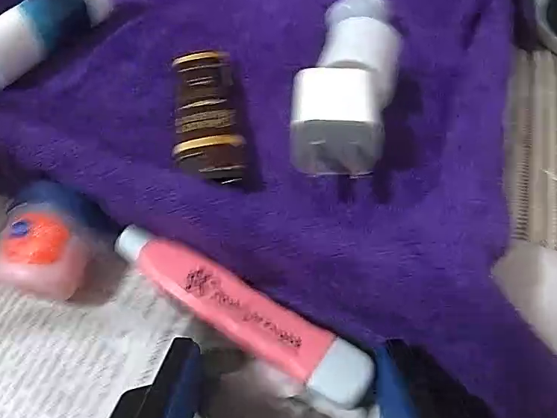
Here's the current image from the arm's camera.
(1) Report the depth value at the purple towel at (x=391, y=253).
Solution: 101 mm
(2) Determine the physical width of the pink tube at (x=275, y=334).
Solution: 15 mm
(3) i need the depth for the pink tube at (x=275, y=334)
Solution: 120 mm
